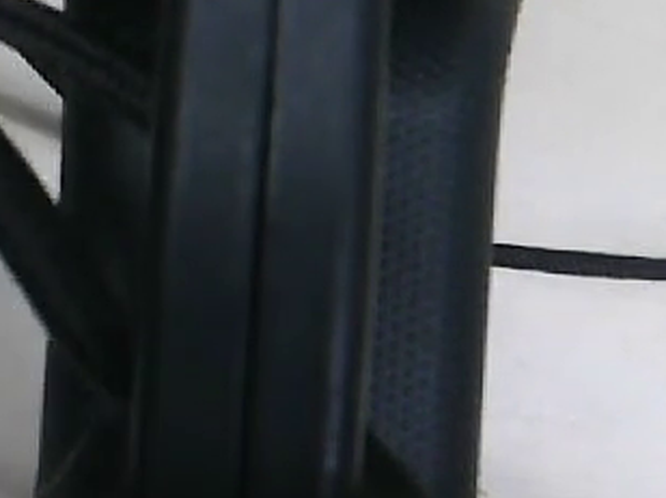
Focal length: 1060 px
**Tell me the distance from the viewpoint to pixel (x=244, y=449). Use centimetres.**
10.1 cm

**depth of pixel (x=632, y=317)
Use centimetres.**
31.2 cm

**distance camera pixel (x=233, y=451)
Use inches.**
4.0 in

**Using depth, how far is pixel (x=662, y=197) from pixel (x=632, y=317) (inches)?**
1.4 in

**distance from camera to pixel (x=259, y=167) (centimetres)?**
10.3 cm

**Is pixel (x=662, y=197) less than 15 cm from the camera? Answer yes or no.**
no

